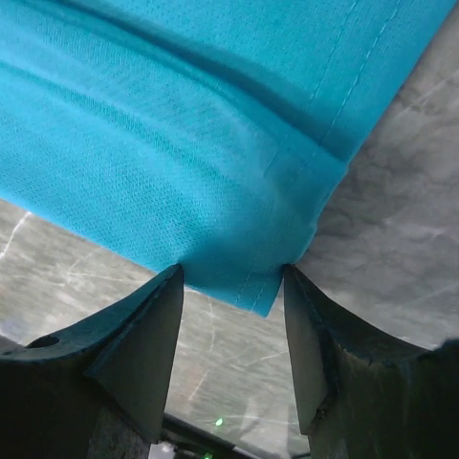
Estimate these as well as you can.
What is the lateral distance, with direction, from the gripper tips to the cloth @ (187, 133)? In metres, please.
left by 0.012

how much further does the gripper need to advance to be level with the cloth @ (187, 133)
In metres, please. Digits only.
0.011

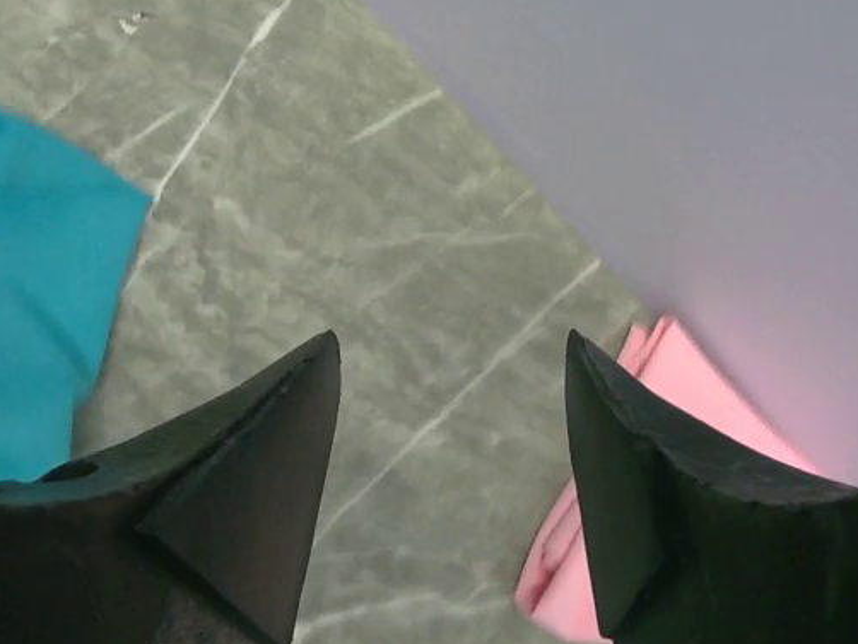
What is the lateral distance, with direction, from the gripper tips to the teal cloth @ (24, 226)? In metres, please.
left by 0.173

how much further does the gripper need to advance to be level with the teal cloth @ (24, 226)
In metres, please. Digits only.
0.098

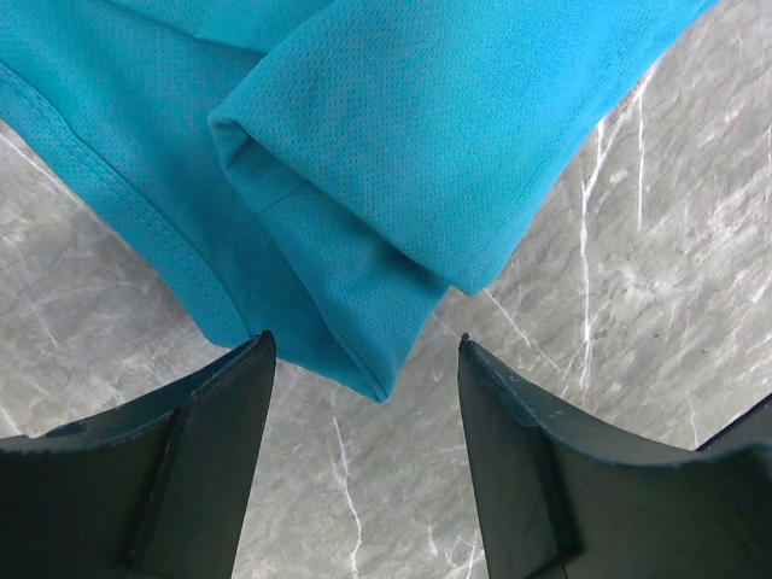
What is the lateral distance, with direction, from the gripper tips to the teal cloth @ (317, 163)? In metres, please.
left by 0.010

how much further does the gripper need to advance to be level with the teal cloth @ (317, 163)
In metres, please. Digits only.
0.015

